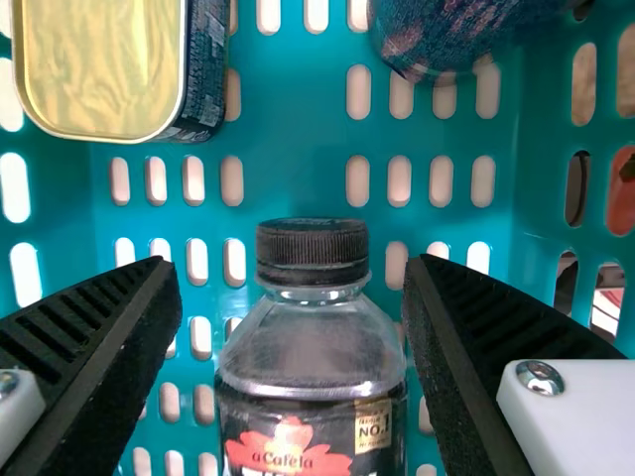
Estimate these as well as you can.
Could you check which is nearer to the camera, the coffee bottle seen at (x=313, y=347) or pixel (x=540, y=178)?
coffee bottle seen at (x=313, y=347)
Is pixel (x=2, y=206) located more distant from the camera compared to pixel (x=54, y=379)? Reply YES or NO.
YES
Guess how far pixel (x=161, y=71) is from the lens. In centimeters, please. Number only.
11.9
distance from camera to pixel (x=58, y=151)? In centimeters, please. Number only.
16.1
How far is pixel (x=413, y=200) from me, looking through this camera? In centimeters, please. Number only.
17.0
the depth at pixel (x=556, y=398)? In centimeters, please. Number only.
6.1
